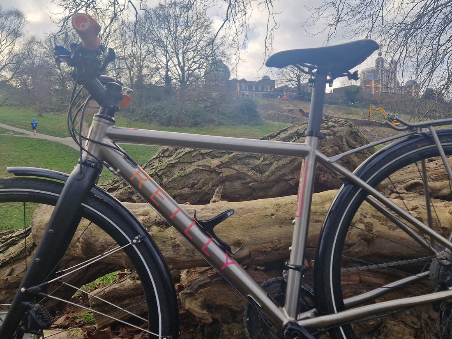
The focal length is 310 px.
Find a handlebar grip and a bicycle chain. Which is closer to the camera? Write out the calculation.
Handlebar grip: pixel (86, 31), depth ~ 60.8 cm
Bicycle chain: pixel (379, 266), depth ~ 81.4 cm
Compare the depths: 60.8 < 81.4
Closer to the camera: handlebar grip
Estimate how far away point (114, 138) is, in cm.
72.3
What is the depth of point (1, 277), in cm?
103.8
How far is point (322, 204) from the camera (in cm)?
107.3
